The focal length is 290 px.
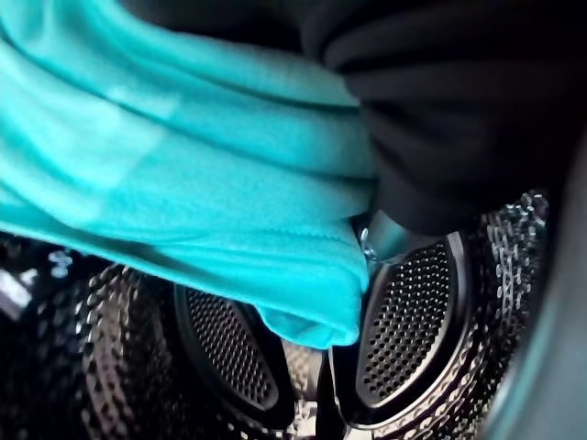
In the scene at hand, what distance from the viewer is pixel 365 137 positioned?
0.085 m

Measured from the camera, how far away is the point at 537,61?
5.9 centimetres

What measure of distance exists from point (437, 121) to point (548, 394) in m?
0.060

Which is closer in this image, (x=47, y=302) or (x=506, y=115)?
(x=506, y=115)

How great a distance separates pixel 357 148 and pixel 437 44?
0.032m

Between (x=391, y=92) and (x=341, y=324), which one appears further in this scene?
(x=341, y=324)

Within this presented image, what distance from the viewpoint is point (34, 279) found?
141 millimetres

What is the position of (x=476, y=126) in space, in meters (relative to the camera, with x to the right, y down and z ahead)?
(0.040, -0.026, 0.066)

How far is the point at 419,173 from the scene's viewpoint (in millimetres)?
79

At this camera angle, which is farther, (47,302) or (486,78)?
(47,302)

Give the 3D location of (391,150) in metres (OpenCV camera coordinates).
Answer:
(0.025, -0.024, 0.078)

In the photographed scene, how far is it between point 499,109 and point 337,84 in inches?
1.50

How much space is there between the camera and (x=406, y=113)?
71mm

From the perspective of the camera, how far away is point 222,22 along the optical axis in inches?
2.89

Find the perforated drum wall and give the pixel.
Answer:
(413, 321)

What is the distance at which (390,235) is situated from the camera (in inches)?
3.67

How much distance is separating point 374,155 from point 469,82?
27mm

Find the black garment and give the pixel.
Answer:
[458,111]

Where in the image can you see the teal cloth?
(183, 183)

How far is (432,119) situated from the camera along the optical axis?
0.070 m
